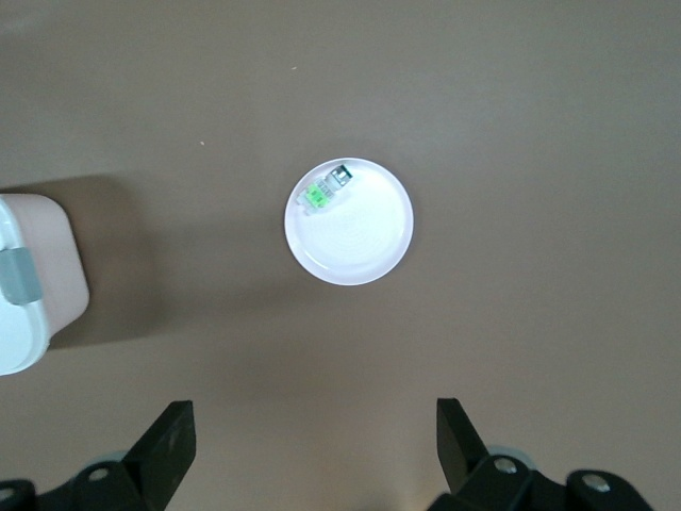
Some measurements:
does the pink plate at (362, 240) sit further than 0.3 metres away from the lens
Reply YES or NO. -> YES
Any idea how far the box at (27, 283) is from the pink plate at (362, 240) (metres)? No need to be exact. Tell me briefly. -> distance from the box at (27, 283) to the pink plate at (362, 240) is roughly 0.42 metres
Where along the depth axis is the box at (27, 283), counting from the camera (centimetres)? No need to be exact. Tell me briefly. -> The box at (27, 283) appears at a camera distance of 48 centimetres.
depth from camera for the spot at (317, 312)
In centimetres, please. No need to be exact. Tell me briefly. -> The z-distance from the camera to the spot at (317, 312) is 64 centimetres.
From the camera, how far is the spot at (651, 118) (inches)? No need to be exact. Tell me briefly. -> The range from the camera to the spot at (651, 118) is 23 inches.
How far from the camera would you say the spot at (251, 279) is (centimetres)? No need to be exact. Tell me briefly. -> The spot at (251, 279) sits 63 centimetres from the camera.
